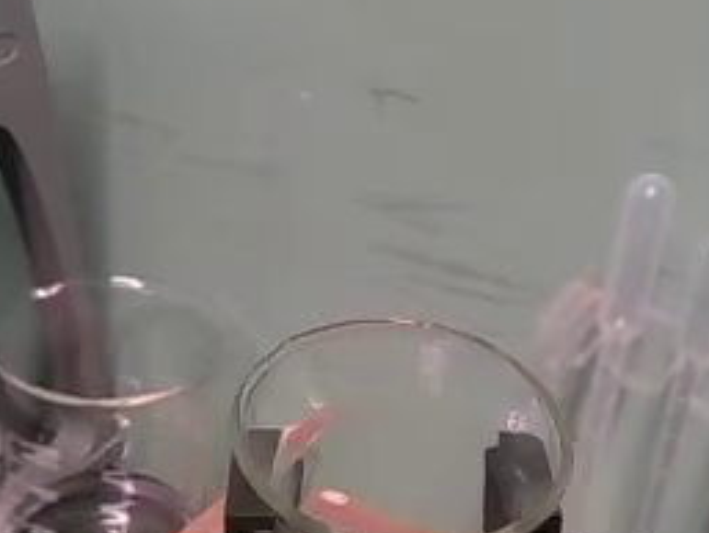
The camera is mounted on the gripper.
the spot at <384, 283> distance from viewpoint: 431 mm
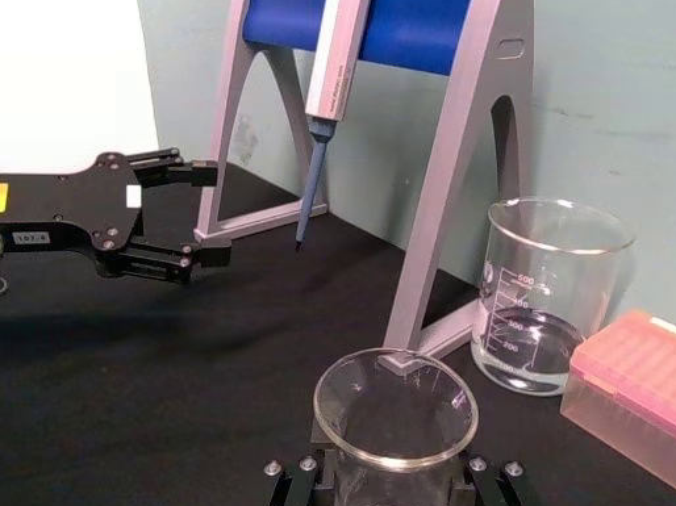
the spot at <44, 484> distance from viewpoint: 288 mm
